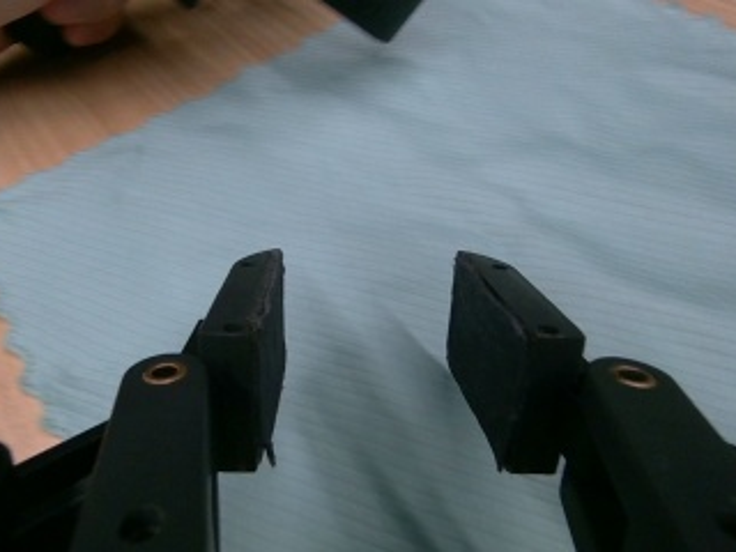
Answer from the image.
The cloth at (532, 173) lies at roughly 6in from the camera.
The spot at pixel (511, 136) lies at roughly 6in from the camera.
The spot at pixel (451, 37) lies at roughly 8in from the camera.
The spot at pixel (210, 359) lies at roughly 3in from the camera.
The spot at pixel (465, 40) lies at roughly 8in from the camera.
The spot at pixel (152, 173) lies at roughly 6in from the camera.
